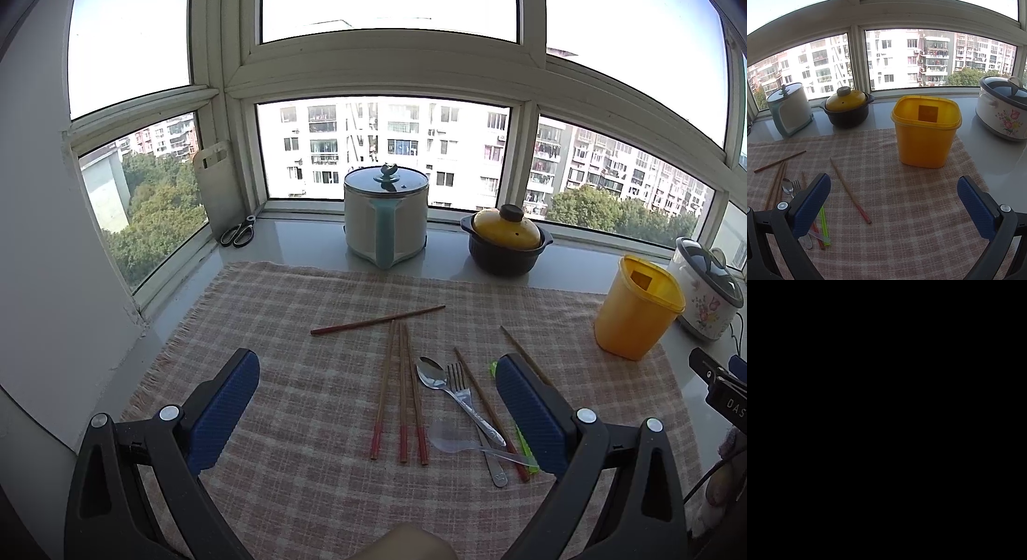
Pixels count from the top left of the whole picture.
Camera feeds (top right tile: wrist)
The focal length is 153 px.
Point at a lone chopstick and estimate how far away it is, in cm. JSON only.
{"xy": [849, 192], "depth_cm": 31.2}
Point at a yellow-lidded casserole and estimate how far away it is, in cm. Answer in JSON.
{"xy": [848, 107], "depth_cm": 46.2}
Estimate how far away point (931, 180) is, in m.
0.33
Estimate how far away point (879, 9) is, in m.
0.42
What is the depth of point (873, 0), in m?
0.42
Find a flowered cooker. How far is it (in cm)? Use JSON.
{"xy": [1008, 111], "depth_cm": 35.2}
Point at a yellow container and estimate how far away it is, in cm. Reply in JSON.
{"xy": [925, 133], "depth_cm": 28.7}
